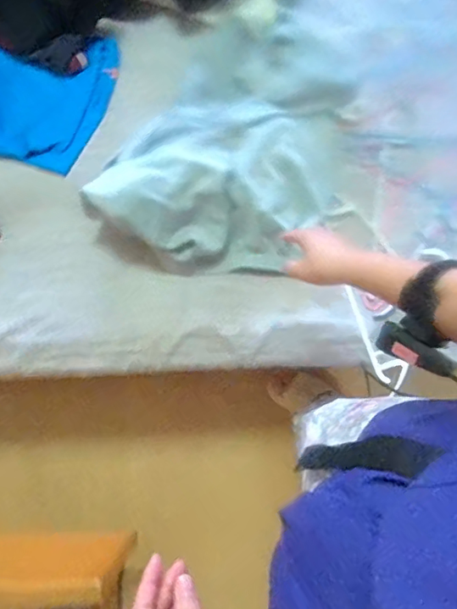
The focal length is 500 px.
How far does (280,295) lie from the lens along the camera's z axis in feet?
2.90

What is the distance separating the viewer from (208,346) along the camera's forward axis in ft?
2.90

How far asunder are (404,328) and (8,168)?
75.4 cm

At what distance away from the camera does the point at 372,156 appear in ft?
3.11

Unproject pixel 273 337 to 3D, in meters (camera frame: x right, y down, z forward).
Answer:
(0.079, 0.056, 0.882)

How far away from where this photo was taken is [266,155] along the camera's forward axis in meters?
0.87

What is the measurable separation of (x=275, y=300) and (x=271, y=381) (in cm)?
38.9

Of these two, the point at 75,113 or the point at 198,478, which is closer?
the point at 75,113

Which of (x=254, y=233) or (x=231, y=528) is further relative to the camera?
(x=231, y=528)

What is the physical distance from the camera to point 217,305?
883 mm

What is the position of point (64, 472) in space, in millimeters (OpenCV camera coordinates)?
(-370, 375, 1156)

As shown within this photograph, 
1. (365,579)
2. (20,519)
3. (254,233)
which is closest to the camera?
(365,579)

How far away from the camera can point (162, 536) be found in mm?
1079

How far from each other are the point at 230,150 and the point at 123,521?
786mm

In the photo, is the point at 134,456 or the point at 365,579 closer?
the point at 365,579

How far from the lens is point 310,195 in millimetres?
897

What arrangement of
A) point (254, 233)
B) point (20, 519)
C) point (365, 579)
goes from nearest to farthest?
point (365, 579) → point (254, 233) → point (20, 519)

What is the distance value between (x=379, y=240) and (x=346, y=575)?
2.098ft

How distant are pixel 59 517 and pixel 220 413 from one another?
40.6 cm

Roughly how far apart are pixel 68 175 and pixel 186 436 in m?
0.65

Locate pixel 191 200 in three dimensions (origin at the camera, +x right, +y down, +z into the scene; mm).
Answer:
(-64, -179, 844)

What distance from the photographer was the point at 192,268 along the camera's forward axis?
0.88 m

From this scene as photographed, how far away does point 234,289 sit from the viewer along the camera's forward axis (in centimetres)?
88.8
